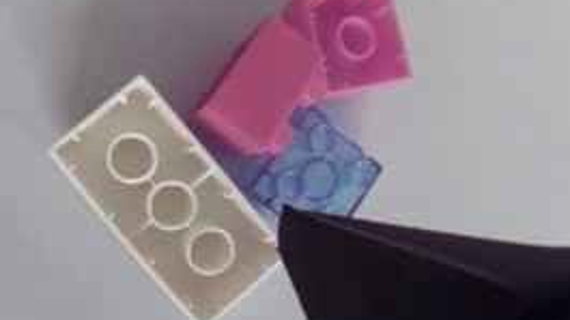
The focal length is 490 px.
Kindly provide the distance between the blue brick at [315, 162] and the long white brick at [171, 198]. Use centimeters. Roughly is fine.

It comes to 4 centimeters.

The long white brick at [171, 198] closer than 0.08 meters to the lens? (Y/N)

N

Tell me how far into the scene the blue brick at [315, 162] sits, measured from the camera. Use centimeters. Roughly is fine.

Depth: 14 centimeters.

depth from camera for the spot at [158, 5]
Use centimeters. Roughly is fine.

Somewhere near 14 centimeters.

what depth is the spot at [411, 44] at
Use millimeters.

175 millimeters.

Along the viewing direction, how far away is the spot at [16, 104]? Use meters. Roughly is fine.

Maybe 0.13 meters.

